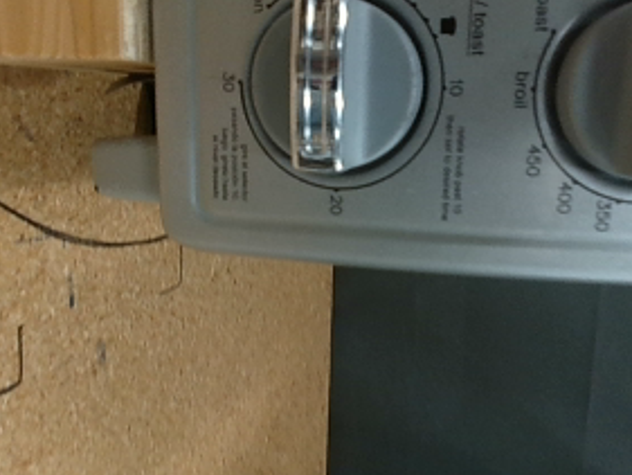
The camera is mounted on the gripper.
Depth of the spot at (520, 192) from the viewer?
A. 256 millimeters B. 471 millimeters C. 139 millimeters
C
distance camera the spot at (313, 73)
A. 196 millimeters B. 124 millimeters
B
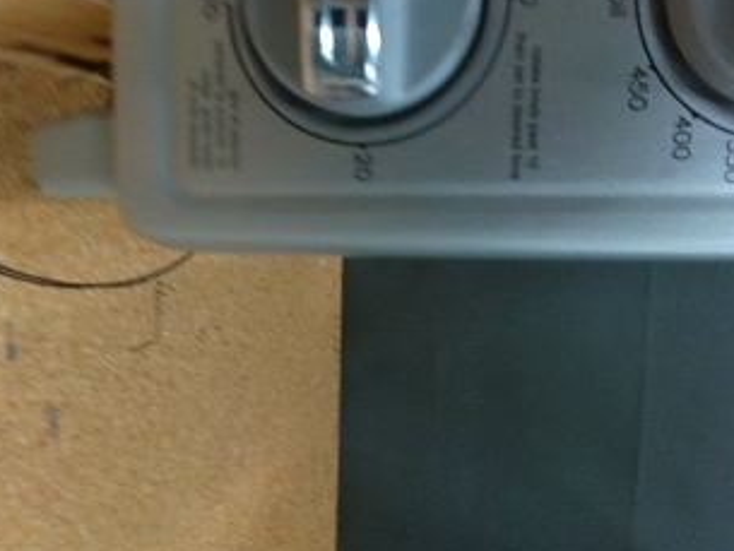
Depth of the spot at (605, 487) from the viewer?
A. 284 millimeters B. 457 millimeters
B
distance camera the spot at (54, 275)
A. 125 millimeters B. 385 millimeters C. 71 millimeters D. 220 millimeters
D
